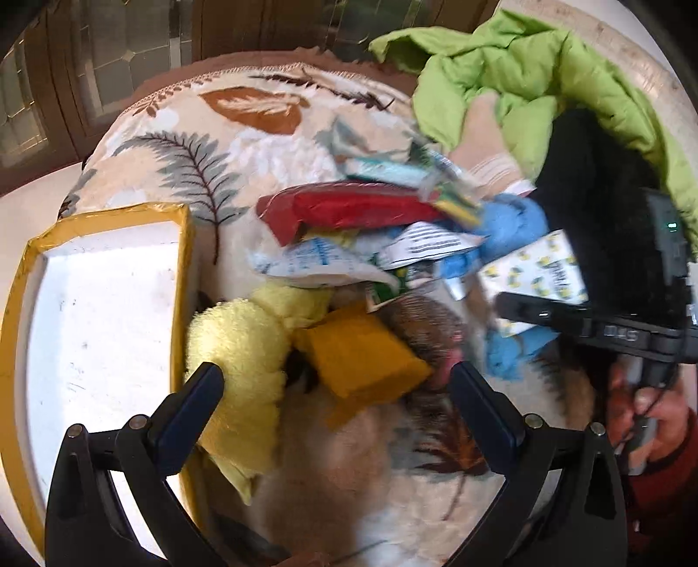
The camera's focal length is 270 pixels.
> Are the camera and the surface at (264, 394) separated by more than 3 in?
(A) No
(B) Yes
B
> Are the camera and the yellow towel seen at (244, 348) separated by more than 2 in?
(A) No
(B) Yes
B
> Are the camera and the surface at (248, 231) separated by more than 10 in?
(A) Yes
(B) No
B
> Are the camera and the surface at (337, 397) separated by more than 2 in?
(A) No
(B) Yes
B
> Are the camera and the surface at (144, 178) separated by more than 18 in?
(A) No
(B) Yes
A
> Are the camera and the surface at (221, 146) separated by more than 4 in?
(A) Yes
(B) No
A
> Do you think the surface at (209, 372) or the surface at (226, 141) is closer to the camera?
(A) the surface at (226, 141)
(B) the surface at (209, 372)
B
